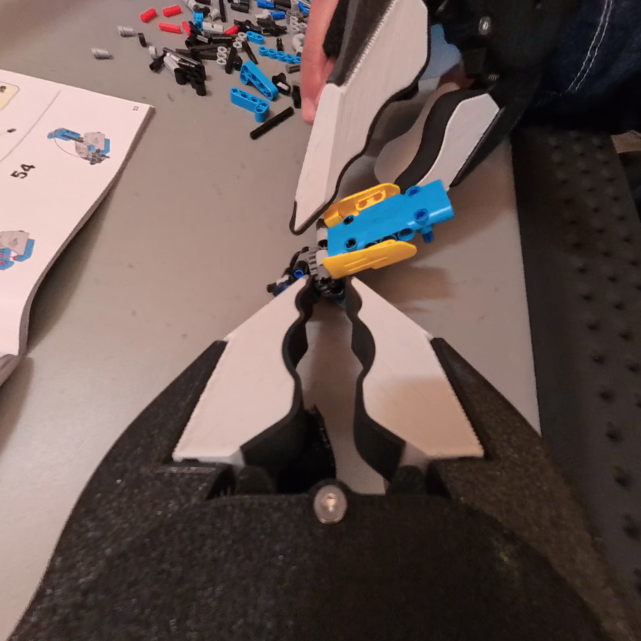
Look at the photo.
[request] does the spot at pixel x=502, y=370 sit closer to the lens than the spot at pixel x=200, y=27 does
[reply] yes
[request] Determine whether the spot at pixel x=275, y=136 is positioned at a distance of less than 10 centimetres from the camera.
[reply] no
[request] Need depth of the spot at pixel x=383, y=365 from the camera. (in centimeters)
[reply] 8.5
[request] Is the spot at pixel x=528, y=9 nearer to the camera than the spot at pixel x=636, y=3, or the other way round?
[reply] spot at pixel x=528, y=9
